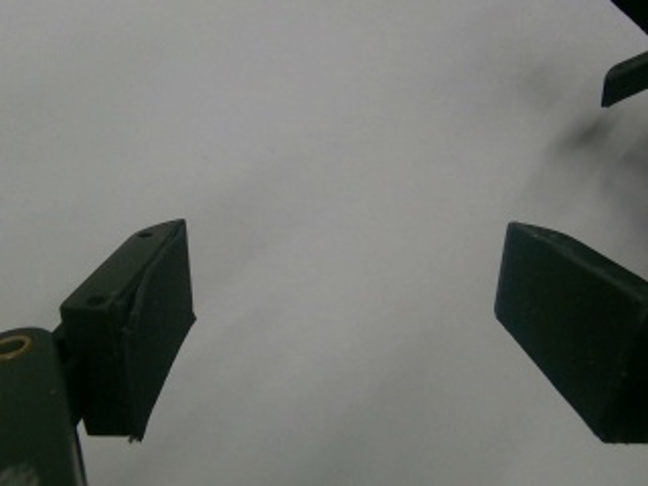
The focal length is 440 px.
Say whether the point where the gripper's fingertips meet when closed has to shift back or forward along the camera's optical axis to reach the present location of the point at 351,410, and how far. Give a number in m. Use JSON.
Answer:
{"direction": "forward", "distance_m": 0.071}

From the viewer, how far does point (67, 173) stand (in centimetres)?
17.5

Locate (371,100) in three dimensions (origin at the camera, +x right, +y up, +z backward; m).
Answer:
(0.027, 0.083, -0.257)

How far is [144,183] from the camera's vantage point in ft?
0.610

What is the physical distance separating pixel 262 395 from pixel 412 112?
18.4 cm

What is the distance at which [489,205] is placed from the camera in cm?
26.0

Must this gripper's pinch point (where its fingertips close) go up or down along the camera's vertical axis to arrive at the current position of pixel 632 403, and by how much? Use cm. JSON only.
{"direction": "down", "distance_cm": 2.4}

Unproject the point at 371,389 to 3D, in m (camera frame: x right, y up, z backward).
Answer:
(0.020, -0.063, -0.189)

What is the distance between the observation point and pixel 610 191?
1.018 feet

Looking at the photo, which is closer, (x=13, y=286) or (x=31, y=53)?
(x=13, y=286)

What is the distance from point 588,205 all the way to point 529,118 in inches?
2.75

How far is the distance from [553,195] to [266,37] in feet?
0.661

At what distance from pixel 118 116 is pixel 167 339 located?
0.479 ft

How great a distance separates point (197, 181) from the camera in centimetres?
19.6

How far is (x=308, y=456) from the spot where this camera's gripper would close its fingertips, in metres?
0.099

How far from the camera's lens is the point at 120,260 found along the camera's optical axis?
7.9cm

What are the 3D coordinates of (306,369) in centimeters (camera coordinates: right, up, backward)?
(-0.7, -5.2, -18.2)

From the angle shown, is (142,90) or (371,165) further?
(371,165)

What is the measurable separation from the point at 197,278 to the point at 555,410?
18.4 centimetres

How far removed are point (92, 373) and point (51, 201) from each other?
130 mm

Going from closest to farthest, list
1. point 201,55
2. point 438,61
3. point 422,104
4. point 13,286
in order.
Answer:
point 13,286 < point 201,55 < point 422,104 < point 438,61

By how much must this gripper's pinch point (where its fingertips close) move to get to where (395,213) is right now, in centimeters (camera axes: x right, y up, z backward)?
(3.3, 1.7, -12.0)

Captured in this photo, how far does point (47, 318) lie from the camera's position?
153 mm

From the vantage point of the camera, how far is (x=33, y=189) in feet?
0.549

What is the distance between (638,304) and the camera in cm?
7.0

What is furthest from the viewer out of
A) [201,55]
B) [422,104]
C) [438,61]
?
[438,61]

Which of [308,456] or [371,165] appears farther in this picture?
[371,165]
